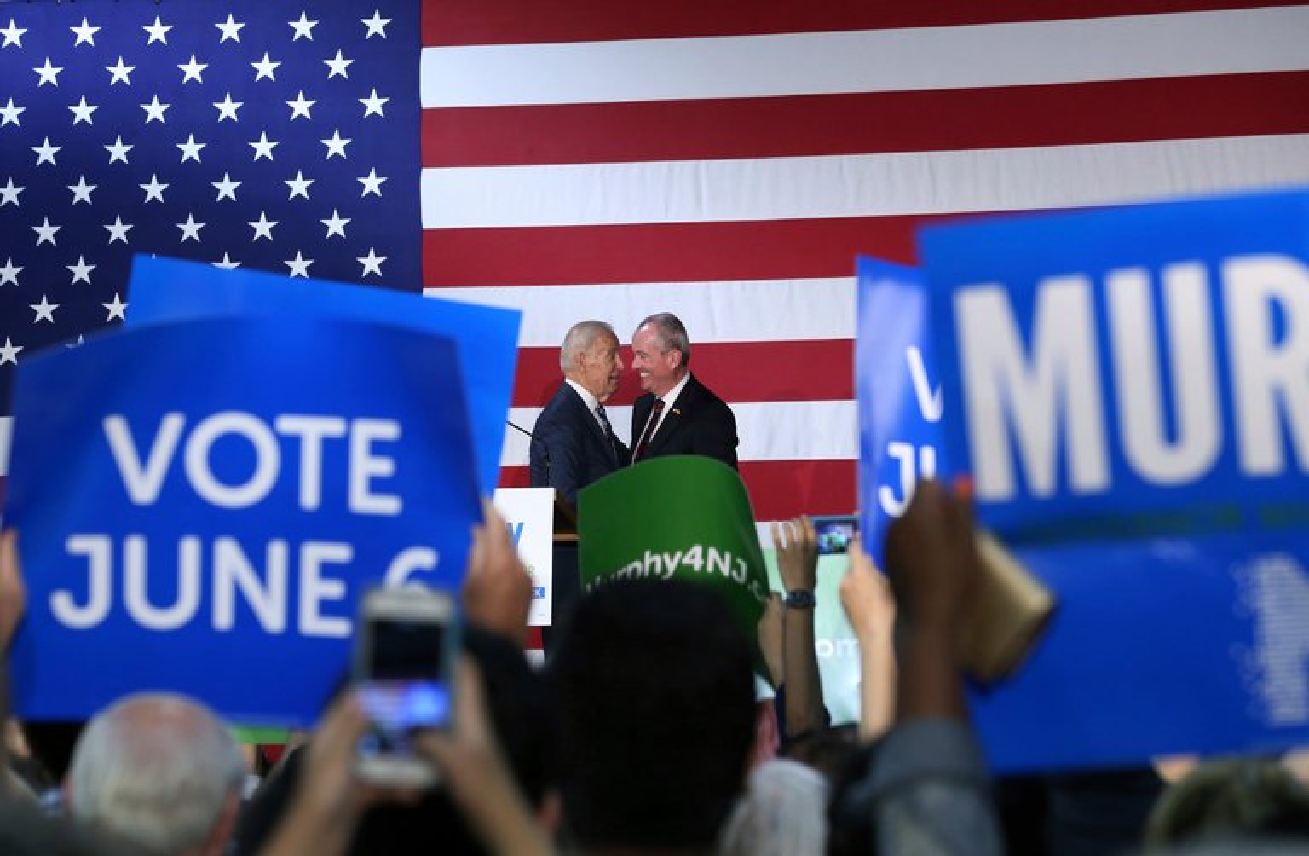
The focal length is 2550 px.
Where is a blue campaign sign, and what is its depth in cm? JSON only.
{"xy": [360, 304], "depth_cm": 317.4}
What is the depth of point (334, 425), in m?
2.785
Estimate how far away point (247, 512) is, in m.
2.782
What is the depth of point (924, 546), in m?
2.450
